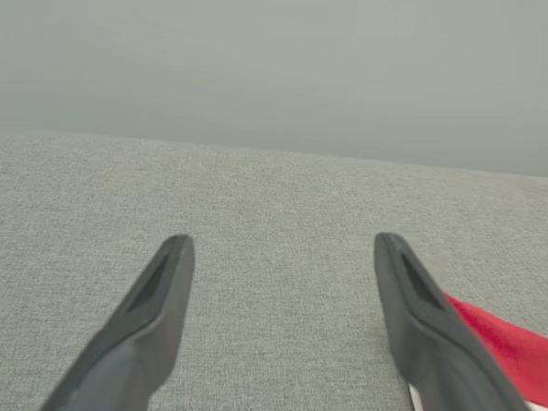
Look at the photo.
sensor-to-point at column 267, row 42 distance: 639 millimeters
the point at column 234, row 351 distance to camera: 242 millimeters
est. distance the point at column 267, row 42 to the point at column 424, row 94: 245 millimeters
